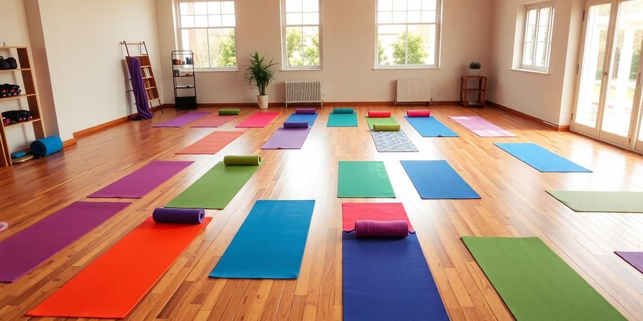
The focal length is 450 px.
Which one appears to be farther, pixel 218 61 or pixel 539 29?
pixel 218 61

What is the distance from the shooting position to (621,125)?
574 centimetres

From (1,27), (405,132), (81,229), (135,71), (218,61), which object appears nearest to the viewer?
(81,229)

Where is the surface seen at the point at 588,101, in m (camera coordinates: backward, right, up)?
(-6.46, 3.86, 0.85)

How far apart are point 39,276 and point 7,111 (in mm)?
3720

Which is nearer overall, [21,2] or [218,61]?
[21,2]

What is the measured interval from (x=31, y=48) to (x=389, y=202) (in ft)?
17.5

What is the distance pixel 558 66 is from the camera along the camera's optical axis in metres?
6.79

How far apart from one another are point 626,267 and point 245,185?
3.11 meters

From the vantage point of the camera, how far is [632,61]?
5520 mm

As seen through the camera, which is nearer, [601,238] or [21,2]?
[601,238]

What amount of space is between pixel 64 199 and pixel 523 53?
7805 millimetres

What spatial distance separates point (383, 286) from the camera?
8.11ft

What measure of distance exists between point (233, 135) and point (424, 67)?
16.0ft

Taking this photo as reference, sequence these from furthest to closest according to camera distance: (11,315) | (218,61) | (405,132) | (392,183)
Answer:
1. (218,61)
2. (405,132)
3. (392,183)
4. (11,315)

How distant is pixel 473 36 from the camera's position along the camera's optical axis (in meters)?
9.44

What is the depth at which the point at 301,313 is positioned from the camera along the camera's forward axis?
229 centimetres

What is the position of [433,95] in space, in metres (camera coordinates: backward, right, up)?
(-9.81, 2.46, 1.43)

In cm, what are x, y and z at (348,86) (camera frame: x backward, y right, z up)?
(-983, 60, 164)

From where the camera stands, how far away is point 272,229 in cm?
330

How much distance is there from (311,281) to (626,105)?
5167mm

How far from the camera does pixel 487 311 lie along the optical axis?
2260mm

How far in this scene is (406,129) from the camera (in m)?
7.14
